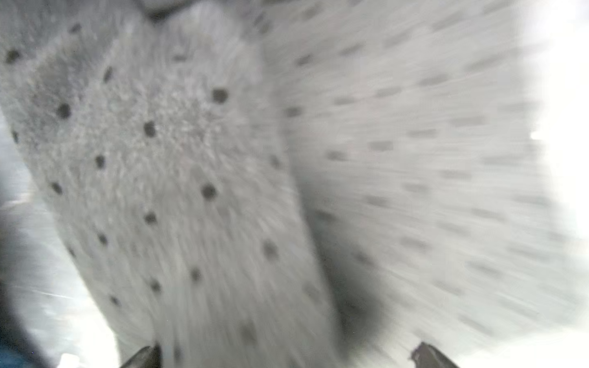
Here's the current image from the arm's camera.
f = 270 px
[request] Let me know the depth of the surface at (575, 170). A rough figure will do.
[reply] 14 centimetres, roughly.
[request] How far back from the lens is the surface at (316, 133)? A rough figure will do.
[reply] The surface at (316, 133) sits about 13 centimetres away.
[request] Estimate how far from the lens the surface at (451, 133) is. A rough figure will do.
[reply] About 13 centimetres.
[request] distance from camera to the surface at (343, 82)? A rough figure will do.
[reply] 12 centimetres.
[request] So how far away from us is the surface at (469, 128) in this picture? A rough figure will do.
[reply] It's about 13 centimetres away.
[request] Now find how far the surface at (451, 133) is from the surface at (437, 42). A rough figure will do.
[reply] My estimate is 4 centimetres.
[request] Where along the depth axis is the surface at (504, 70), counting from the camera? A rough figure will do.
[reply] I'd say 13 centimetres.
